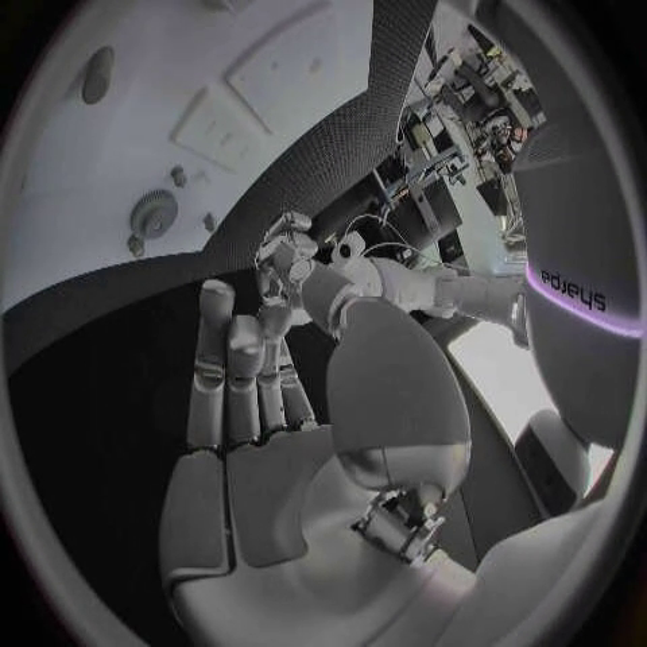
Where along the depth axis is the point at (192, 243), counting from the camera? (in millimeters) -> 274 millimeters
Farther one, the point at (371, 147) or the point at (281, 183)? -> the point at (371, 147)
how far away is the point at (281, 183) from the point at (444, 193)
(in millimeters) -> 1288 millimeters
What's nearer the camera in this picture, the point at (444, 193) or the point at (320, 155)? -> the point at (320, 155)
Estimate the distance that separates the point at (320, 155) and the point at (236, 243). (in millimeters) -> 272 millimeters
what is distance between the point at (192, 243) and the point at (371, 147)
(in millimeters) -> 481 millimeters
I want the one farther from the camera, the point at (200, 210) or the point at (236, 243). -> the point at (236, 243)
